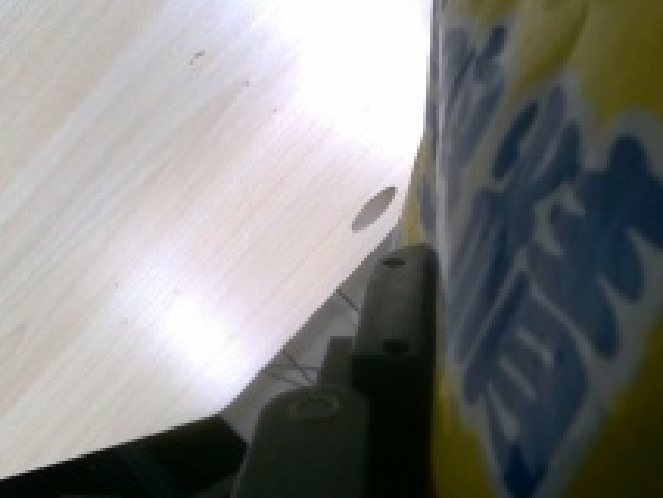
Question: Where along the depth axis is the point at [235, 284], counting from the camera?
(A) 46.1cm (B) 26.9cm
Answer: A

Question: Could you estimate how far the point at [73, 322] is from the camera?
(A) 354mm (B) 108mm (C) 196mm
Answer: A

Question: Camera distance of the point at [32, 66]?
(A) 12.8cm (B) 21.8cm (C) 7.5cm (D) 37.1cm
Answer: B

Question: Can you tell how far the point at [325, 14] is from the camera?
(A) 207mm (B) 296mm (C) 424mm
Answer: B

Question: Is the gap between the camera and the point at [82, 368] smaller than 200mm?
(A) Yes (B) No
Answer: B

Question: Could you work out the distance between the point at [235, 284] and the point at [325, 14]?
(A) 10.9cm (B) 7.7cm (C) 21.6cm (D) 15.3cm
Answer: C

